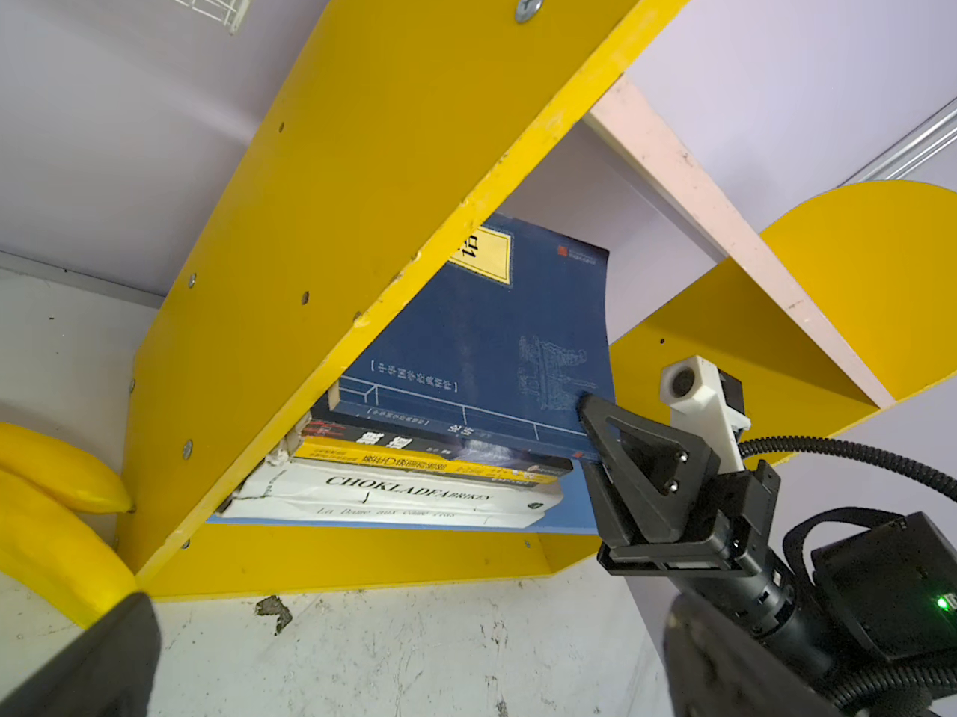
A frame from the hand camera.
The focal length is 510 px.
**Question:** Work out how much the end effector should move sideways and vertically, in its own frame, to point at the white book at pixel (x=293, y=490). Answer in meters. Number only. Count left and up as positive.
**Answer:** [0.069, -0.107]

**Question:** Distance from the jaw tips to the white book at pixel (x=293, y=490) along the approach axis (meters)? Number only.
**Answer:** 0.149

